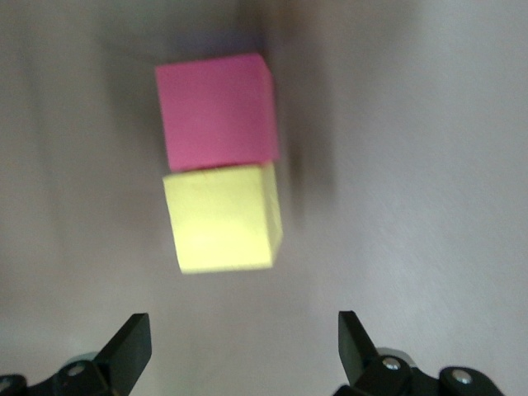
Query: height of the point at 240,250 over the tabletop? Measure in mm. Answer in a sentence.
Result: Its height is 68 mm.
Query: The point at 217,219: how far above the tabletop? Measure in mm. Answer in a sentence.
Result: It's 68 mm up.
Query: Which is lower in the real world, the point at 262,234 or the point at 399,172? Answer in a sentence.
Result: The point at 399,172 is lower.
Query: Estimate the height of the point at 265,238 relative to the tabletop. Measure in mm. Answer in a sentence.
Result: Its height is 67 mm.
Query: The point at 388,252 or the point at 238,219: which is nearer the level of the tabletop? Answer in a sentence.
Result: It's the point at 388,252.
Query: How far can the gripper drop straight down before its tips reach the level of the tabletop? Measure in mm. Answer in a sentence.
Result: The tips are 93 mm up.
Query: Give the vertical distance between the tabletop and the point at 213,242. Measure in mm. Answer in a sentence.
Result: Its height is 68 mm.
